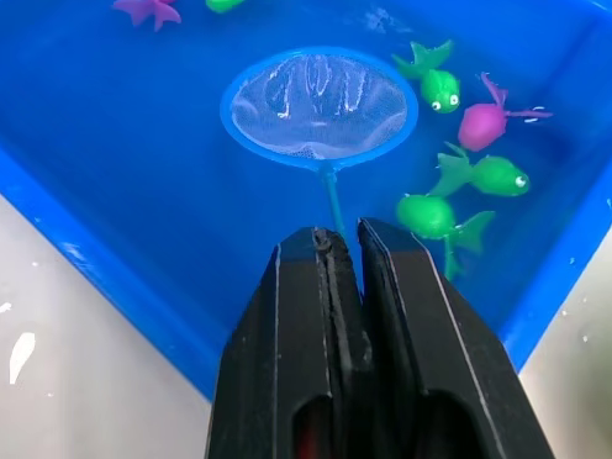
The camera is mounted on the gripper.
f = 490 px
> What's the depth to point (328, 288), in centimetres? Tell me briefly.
Maybe 7.3 cm.
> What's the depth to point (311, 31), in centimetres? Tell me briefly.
Maybe 22.3 cm.
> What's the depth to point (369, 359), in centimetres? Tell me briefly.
Maybe 6.4 cm.
